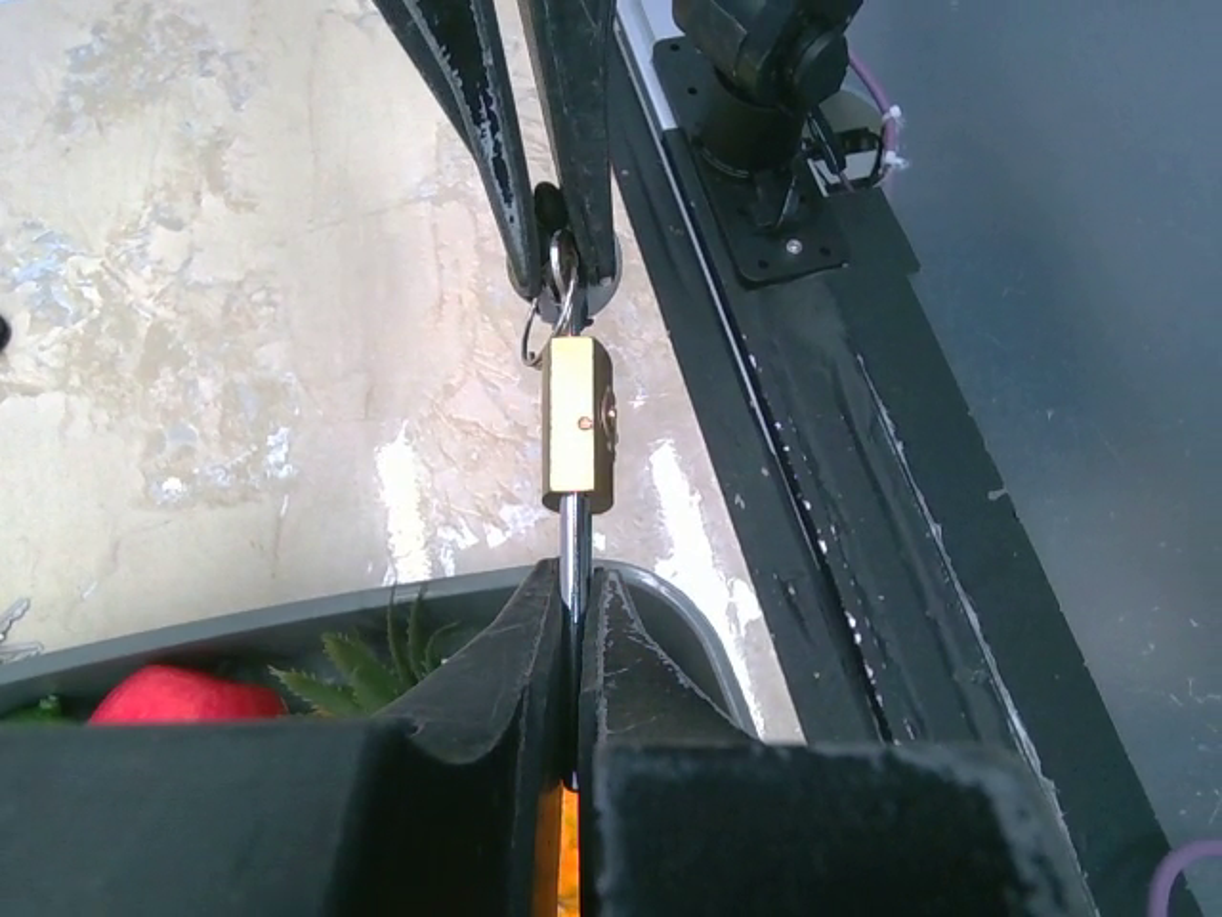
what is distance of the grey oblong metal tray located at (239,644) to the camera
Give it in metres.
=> It's 0.315 metres away.
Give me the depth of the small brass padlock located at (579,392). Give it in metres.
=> I'd say 0.122 metres.
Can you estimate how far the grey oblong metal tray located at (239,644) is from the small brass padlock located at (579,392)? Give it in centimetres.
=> Roughly 26.4 centimetres in a straight line.
